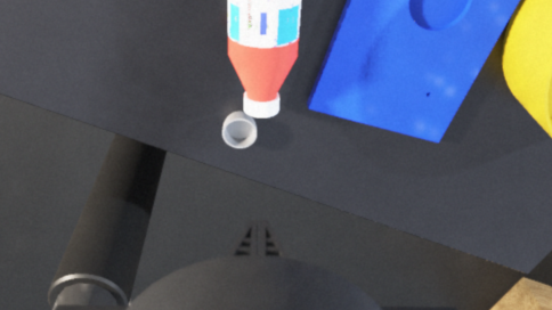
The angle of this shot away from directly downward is 33 degrees.
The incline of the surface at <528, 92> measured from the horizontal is 89 degrees.
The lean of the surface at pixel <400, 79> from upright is 90 degrees.
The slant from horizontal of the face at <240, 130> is 0 degrees.
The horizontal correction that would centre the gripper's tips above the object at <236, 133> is 0.13 meters.
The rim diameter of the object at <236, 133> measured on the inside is 0.03 meters.
